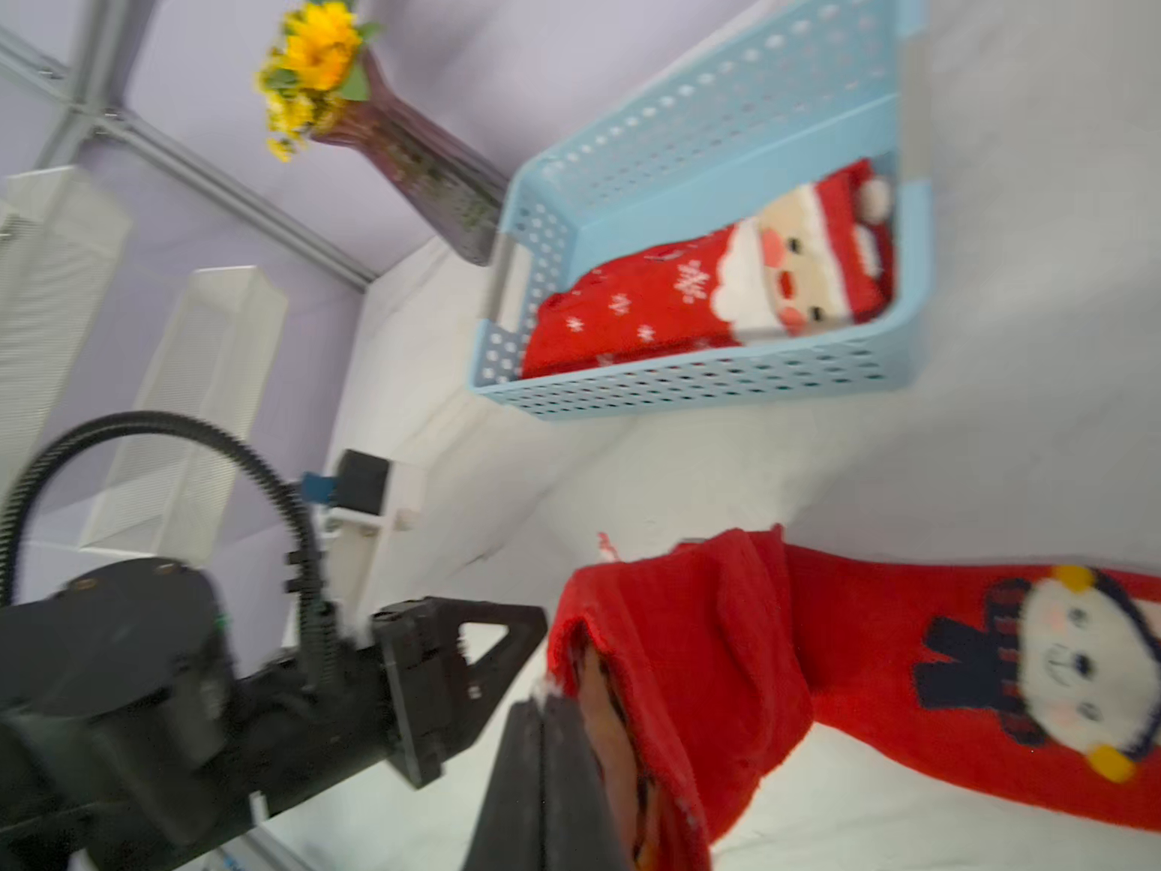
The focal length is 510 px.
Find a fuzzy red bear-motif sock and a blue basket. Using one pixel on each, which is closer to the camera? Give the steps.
Fuzzy red bear-motif sock: at (1054, 686), depth ≈ 20.2 cm
Blue basket: at (805, 98), depth ≈ 34.0 cm
Depths: 20.2 < 34.0
Closer to the camera: fuzzy red bear-motif sock
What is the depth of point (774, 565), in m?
0.252
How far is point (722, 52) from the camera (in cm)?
32.8
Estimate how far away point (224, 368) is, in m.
0.559
